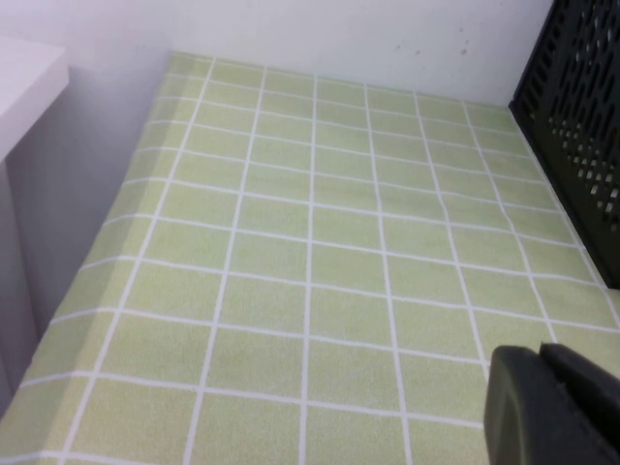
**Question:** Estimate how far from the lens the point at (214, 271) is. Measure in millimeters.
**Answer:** roughly 345 millimeters

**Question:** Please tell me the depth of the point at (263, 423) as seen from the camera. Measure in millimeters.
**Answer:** roughly 272 millimeters

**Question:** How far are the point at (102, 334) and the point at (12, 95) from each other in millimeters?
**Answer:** roughly 272 millimeters

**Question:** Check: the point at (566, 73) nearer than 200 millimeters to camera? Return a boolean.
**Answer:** false

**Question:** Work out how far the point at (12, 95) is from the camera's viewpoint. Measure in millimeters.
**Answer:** roughly 469 millimeters

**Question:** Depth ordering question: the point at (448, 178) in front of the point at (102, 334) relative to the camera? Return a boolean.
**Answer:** false

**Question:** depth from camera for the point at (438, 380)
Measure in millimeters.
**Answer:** roughly 311 millimeters

